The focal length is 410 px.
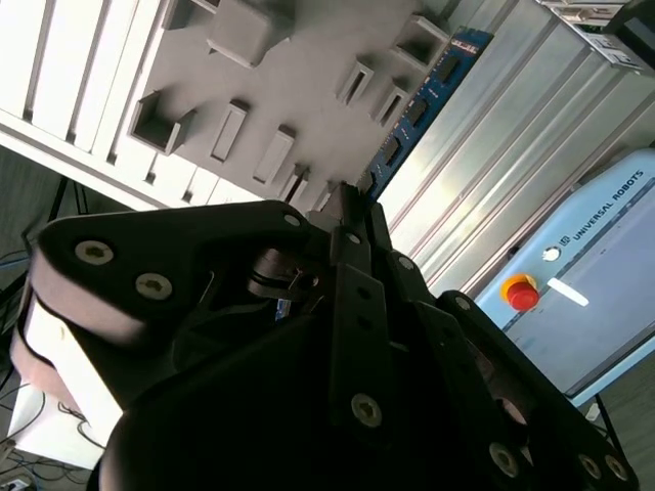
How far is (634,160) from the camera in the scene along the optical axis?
35.0 centimetres

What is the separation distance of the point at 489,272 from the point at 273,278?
0.393 m

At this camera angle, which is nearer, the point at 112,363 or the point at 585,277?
the point at 112,363

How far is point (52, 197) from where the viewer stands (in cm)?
130.4

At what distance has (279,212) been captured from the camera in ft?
0.389

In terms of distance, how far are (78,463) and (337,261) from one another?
7.840ft

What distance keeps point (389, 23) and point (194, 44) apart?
0.525ft

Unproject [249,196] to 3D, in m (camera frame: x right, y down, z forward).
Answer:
(-0.078, -0.046, 0.412)

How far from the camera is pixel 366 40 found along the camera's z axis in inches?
13.01

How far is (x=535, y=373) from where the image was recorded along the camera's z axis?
0.106 metres

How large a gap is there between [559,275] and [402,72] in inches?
10.28

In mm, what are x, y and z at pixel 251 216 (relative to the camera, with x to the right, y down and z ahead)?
(-20, -7, 109)

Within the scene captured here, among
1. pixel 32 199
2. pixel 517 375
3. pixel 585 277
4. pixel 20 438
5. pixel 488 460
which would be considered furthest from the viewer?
pixel 20 438

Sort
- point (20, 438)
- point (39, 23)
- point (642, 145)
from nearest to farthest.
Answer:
point (39, 23) < point (642, 145) < point (20, 438)

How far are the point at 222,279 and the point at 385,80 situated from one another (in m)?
0.293

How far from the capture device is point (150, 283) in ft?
0.246

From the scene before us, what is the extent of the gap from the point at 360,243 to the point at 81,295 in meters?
0.079

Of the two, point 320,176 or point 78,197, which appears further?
point 78,197

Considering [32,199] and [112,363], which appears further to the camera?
[32,199]

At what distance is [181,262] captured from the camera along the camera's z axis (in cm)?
8.3

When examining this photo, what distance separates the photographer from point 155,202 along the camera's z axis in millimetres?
419

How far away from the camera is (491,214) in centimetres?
41.7

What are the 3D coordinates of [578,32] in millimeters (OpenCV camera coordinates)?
(198, -165, 314)
